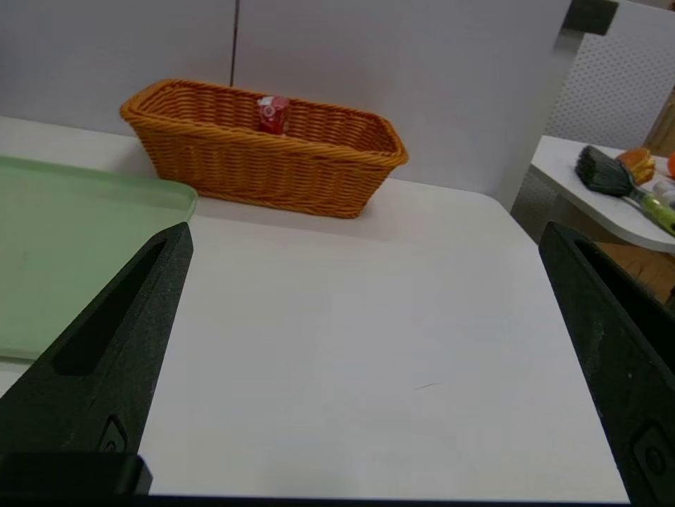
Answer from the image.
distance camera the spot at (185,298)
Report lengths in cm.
34
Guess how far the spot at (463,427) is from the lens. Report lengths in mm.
282
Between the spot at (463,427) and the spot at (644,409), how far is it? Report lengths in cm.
22
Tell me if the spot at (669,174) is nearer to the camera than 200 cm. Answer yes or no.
yes
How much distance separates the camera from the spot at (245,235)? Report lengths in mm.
433
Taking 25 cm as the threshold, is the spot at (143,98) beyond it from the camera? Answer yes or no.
yes
